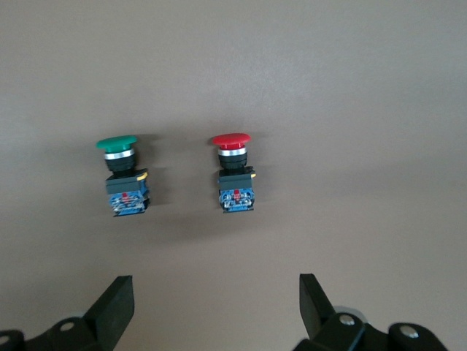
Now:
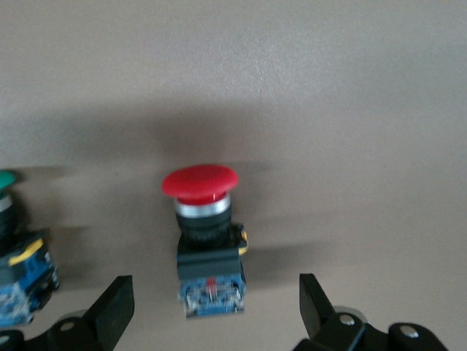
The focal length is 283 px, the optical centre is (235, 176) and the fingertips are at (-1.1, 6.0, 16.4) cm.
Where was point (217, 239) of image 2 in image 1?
[239, 169]
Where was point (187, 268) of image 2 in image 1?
[223, 184]
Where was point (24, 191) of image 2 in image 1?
[138, 147]
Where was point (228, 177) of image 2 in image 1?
[246, 137]
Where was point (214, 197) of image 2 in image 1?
[239, 145]
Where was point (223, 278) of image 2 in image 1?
[243, 190]
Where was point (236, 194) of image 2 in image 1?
[249, 149]
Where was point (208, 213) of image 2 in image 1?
[235, 153]
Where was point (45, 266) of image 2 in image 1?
[146, 188]
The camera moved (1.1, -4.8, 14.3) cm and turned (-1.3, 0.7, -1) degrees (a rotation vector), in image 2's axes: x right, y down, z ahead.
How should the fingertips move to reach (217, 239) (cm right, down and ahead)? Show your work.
Same point in image 1: (239, 169)
Lens distortion: small
Corrected for the turn = (239, 169) rotated by (1.3, -0.7, 1) degrees = (236, 163)
Parallax in y = 163 − 239 = -76 px
Pixels from centre = 163 − 176 = -13 px
Depth = (focal length × move down − pixels from centre × move ahead) / parallax = (283 × (-4.8) − (-13) × 14.3) / (-76) = (-1358.4 − (-185.9)) / (-76) = -1172.5 / (-76) = 15.4 cm
Right of the camera = (x − centre x) × depth / focal length = (217 − 235) × 15.4 / 283 = -1.0 cm
Down from the camera = (y − centre y) × depth / focal length = (239 − 176) × 15.4 / 283 = 3.4 cm
Offset = (right, down, depth) − fingertips = (-1.0, 3.4, 15.4) − (-1.1, 6.0, 16.4) = (0.1, -2.6, -1.0) cm
Between the fingers? no
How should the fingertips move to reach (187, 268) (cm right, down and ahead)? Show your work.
Same point in image 1: (223, 184)
Lens distortion: small
Corrected for the turn = (223, 184) rotated by (1.3, -0.7, 1) degrees = (219, 177)
Parallax in y = 177 − 268 = -91 px
Pixels from centre = 177 − 176 = 1 px
Depth = (focal length × move down − pixels from centre × move ahead) / parallax = (283 × (-4.8) − 1 × 14.3) / (-91) = (-1358.4 − 14.3) / (-91) = -1372.7 / (-91) = 15.1 cm
Right of the camera = (x − centre x) × depth / focal length = (187 − 235) × 15.1 / 283 = -2.6 cm
Down from the camera = (y − centre y) × depth / focal length = (268 − 176) × 15.1 / 283 = 4.9 cm
Offset = (right, down, depth) − fingertips = (-2.6, 4.9, 15.1) − (-1.1, 6.0, 16.4) = (-1.5, -1.1, -1.3) cm
Between the fingers? maybe
